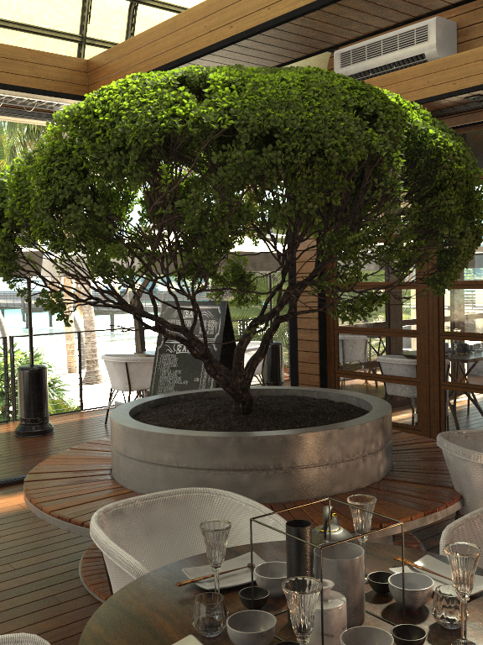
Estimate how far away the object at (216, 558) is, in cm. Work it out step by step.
Endpoints: (216, 519), (216, 593)
Actual span ≈ 18.8 cm
Apparent span = 593 - 519 = 74 px
Focal length ≈ 740 px
Distance from the camera = focal length · actual span / apparent span = 740 · 18.8 / 74 = 188.0 cm
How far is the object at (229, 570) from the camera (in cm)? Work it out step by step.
Endpoints: (177, 584), (264, 562)
Actual span ≈ 25.5 cm
Apparent span = √((264 - 177)² + (584 - 562)²) = 90 px
Distance from the camera = focal length · actual span / apparent span = 740 · 25.5 / 90 = 209.7 cm
